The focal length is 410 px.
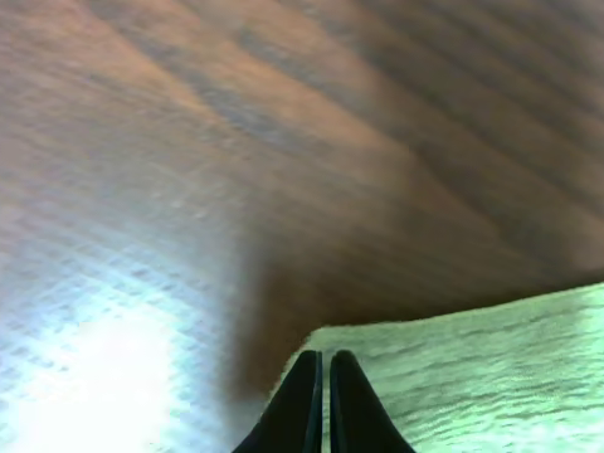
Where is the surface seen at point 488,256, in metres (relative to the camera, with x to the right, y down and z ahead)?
(0.055, 0.009, 0.116)

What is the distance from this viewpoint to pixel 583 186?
118 mm

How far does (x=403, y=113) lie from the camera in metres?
0.12

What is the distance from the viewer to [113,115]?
0.11m

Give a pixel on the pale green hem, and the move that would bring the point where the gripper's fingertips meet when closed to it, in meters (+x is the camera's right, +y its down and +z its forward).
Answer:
(522, 359), offset (0.058, 0.004, 0.017)

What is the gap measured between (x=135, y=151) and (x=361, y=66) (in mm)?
66

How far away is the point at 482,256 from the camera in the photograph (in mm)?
116

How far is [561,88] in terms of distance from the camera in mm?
118

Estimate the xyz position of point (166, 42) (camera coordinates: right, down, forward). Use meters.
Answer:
(-0.036, -0.049, 0.111)

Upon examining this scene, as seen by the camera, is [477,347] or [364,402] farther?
[477,347]

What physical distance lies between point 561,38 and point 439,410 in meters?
0.12

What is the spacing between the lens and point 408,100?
0.12 m

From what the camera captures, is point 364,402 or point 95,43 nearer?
point 364,402

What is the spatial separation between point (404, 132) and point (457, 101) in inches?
0.73

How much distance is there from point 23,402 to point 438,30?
15.1cm

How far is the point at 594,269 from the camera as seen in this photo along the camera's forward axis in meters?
0.12

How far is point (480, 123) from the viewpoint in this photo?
0.381ft

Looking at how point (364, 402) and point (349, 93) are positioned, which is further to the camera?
point (349, 93)
